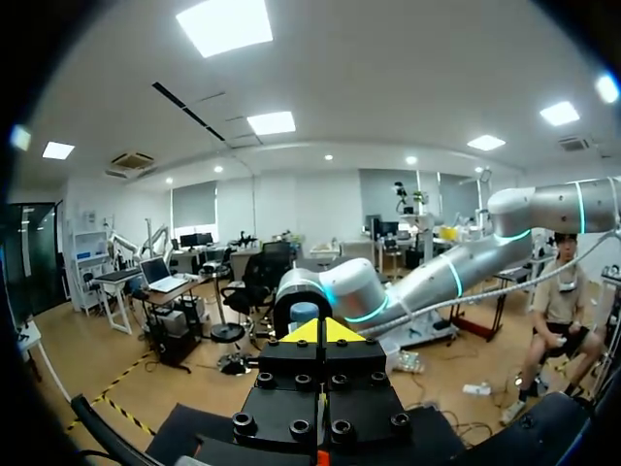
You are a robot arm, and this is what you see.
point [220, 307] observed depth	2.12 m
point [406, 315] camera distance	0.37 m
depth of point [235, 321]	2.35 m
